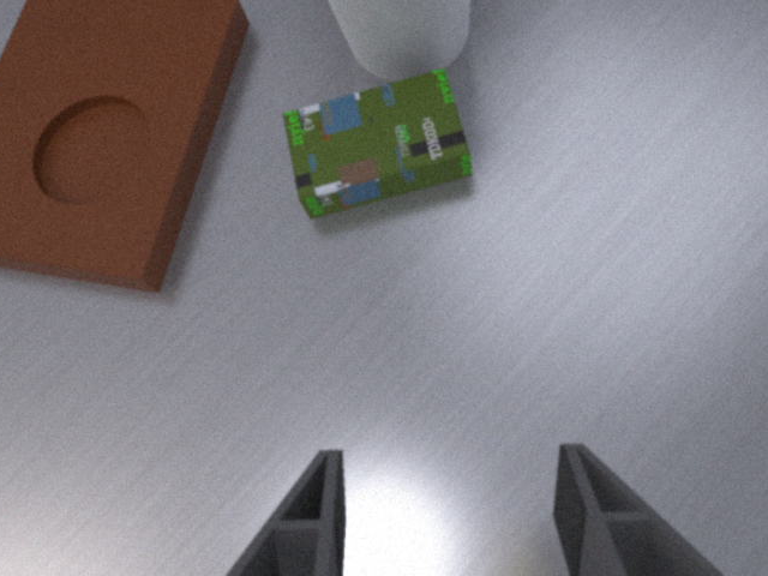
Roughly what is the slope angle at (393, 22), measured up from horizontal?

86°

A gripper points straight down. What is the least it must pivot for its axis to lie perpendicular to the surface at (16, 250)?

0°

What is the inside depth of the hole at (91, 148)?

6 mm

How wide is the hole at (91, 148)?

47 mm

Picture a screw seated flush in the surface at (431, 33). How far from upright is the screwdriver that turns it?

86°

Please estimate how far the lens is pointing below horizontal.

67°

